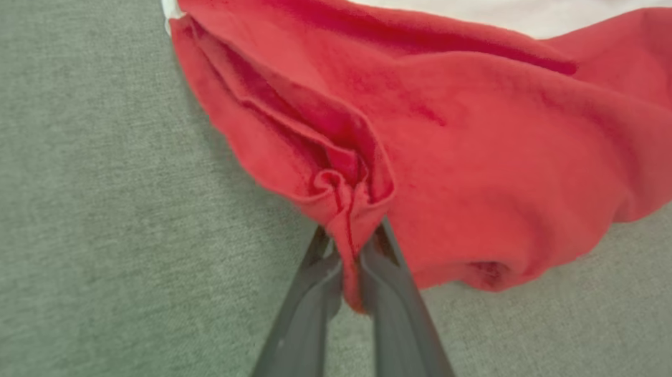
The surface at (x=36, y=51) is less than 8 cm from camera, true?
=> no
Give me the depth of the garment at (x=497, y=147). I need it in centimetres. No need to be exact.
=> 14 cm
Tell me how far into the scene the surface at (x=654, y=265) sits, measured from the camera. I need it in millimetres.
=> 173 mm
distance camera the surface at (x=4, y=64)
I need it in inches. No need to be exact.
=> 5 in
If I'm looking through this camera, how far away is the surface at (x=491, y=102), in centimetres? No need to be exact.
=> 15 cm
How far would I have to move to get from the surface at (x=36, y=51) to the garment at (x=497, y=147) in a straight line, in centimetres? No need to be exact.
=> 18 cm
